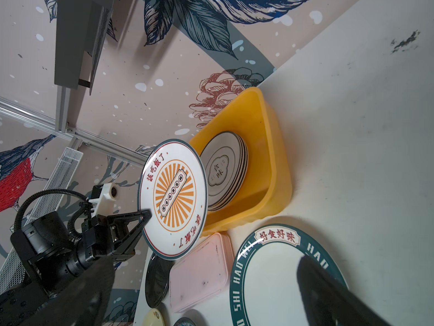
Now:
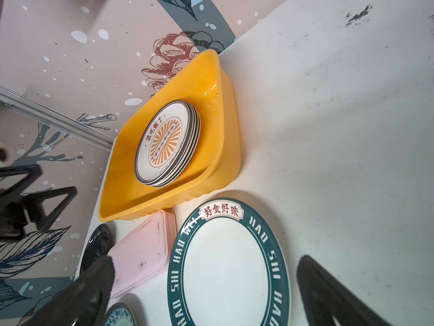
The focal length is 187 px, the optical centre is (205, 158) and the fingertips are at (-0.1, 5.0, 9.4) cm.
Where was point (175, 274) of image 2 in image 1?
[237, 294]
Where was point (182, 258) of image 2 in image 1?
[241, 279]
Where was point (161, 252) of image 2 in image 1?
[222, 273]
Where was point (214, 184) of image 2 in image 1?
[268, 211]
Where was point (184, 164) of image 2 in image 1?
[236, 190]
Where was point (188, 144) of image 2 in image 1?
[239, 171]
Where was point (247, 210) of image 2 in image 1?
[303, 236]
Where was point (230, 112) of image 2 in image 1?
[278, 143]
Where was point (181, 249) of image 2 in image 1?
[240, 271]
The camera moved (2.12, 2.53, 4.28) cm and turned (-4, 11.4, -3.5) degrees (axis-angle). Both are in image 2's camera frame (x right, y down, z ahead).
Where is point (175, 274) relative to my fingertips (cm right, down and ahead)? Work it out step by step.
Match in image 1: (237, 294)
Lens distortion: small, but non-square pixels can throw off triangulation
Depth by eye: about 28.0 cm
Right of the camera: about -4.6 cm
Down from the camera: about 16.4 cm
From the fingertips = (right, down, depth) - fingertips = (-4.6, 16.4, 28.0) - (-0.1, 5.0, 9.4) = (-4.5, 11.4, 18.6) cm
If I closed now, would that point be between the fingertips? no
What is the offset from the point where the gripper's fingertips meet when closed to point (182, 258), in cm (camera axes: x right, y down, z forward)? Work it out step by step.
Match in image 1: (241, 279)
Lens distortion: small, but non-square pixels can throw off triangulation
Depth by eye: about 28.7 cm
Right of the camera: about -3.7 cm
Down from the camera: about 14.4 cm
From the fingertips = (right, down, depth) - fingertips = (-3.7, 14.4, 28.7) - (-0.1, 5.0, 9.4) = (-3.6, 9.4, 19.3) cm
If I closed now, would that point be between the fingertips? no
